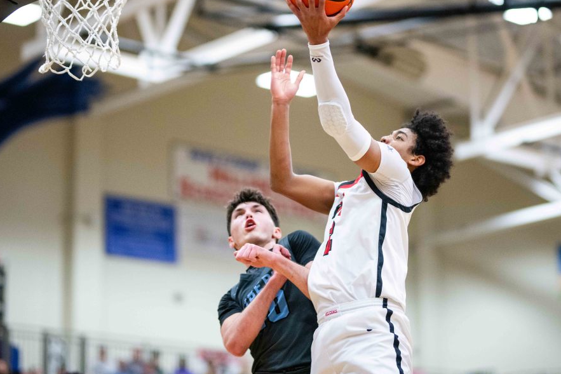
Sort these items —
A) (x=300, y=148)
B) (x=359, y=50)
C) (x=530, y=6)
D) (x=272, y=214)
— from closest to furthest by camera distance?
(x=272, y=214) → (x=530, y=6) → (x=359, y=50) → (x=300, y=148)

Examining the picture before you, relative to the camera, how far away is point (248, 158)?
22.8 metres

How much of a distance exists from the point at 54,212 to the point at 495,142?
855 centimetres

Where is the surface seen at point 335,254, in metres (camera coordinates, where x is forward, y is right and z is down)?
(4.59, 0.25, 0.31)

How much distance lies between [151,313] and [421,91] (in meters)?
9.29

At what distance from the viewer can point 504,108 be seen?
21.5m

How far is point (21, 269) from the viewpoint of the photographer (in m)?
18.8

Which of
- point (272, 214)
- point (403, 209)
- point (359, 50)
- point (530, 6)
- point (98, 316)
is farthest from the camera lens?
point (98, 316)

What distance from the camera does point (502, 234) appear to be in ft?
89.7

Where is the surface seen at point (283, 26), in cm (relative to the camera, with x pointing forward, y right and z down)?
(1428, 4, -227)

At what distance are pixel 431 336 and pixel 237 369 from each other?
8238 mm

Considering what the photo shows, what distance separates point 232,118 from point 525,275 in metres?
9.57

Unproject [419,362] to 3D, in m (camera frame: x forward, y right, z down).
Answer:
(26.08, 3.59, 4.52)

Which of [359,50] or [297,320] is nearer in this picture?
[297,320]

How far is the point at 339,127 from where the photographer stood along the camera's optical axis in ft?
14.4

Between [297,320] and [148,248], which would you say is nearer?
[297,320]

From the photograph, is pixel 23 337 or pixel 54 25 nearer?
pixel 54 25

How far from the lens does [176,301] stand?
21.1 metres

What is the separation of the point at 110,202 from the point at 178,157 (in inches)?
78.2

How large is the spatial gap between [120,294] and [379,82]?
8810mm

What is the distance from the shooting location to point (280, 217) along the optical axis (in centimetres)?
2261

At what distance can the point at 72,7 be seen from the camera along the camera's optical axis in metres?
5.38

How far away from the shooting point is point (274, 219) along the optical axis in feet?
18.6
